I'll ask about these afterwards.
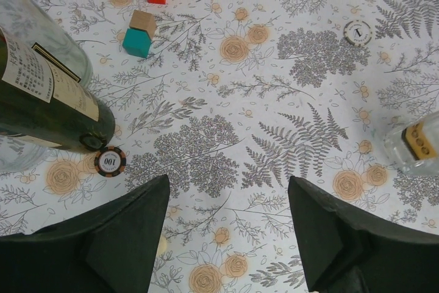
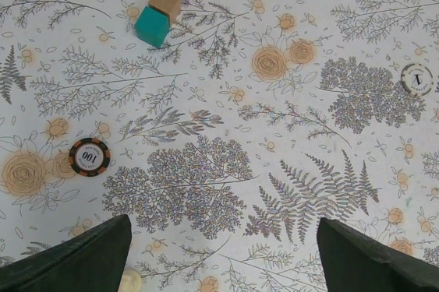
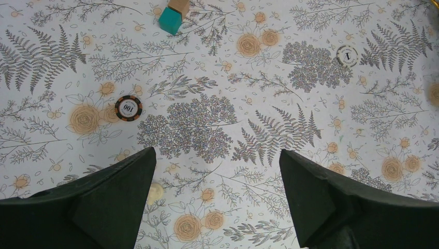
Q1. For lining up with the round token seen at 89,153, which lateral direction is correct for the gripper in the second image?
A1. left

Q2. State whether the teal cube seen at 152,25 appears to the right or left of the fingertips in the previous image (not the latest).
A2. left

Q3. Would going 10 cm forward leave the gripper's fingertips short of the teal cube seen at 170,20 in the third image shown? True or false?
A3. True

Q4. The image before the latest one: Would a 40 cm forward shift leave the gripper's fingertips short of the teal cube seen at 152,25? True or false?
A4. False

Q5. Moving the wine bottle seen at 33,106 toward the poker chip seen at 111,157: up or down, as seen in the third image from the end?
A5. down

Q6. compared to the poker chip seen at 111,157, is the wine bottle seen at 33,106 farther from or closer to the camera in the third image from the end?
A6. closer

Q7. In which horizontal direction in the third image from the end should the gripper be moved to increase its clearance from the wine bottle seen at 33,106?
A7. right

